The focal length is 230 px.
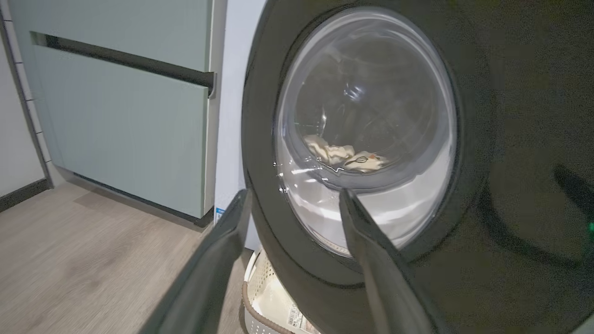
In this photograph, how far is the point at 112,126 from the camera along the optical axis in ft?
1.902

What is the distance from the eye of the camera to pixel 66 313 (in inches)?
18.42

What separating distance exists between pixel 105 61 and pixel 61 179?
0.569 metres

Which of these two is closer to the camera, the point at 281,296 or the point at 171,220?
the point at 281,296

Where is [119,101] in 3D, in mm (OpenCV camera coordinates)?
(-429, -149, 540)

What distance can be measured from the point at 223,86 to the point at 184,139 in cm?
17.5

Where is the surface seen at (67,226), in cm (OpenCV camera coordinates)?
(-68.4, 19.1, 65.2)

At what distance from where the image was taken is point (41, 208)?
0.683 meters

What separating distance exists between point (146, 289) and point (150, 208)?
301 mm

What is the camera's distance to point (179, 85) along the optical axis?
0.485 metres

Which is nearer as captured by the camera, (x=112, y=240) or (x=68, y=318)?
(x=68, y=318)

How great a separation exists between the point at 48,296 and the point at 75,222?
0.244m

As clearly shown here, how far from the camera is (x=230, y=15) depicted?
1.306ft

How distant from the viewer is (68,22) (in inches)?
18.60

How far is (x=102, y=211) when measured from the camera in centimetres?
72.8

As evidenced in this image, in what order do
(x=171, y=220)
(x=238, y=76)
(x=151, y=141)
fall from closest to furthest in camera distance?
(x=238, y=76) → (x=151, y=141) → (x=171, y=220)

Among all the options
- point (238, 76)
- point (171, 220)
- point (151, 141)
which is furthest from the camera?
point (171, 220)

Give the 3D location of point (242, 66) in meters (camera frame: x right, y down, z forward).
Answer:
(-0.102, -0.186, 0.436)

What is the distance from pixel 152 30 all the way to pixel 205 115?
191mm

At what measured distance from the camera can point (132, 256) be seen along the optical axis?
623 mm

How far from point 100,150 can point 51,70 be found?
23.5cm

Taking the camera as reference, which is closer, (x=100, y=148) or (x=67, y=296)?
(x=67, y=296)

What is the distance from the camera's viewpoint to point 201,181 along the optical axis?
0.596 meters
